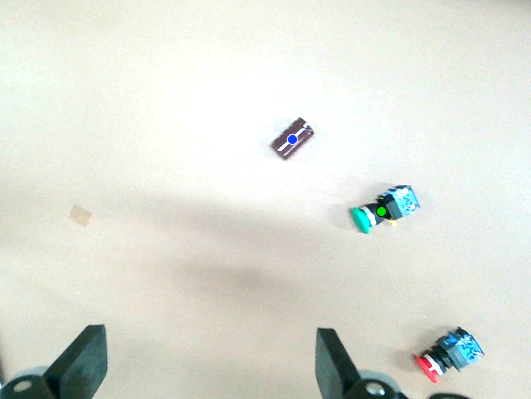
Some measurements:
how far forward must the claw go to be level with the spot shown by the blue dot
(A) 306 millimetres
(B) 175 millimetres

(A) 306 millimetres

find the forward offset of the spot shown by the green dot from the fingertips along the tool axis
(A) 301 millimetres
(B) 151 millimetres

(A) 301 millimetres

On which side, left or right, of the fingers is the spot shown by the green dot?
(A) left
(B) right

(B) right

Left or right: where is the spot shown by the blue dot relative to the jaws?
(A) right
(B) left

(A) right

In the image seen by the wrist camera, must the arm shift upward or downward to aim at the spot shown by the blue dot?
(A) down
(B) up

(B) up

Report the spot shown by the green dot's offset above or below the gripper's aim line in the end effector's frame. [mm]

17 millimetres up

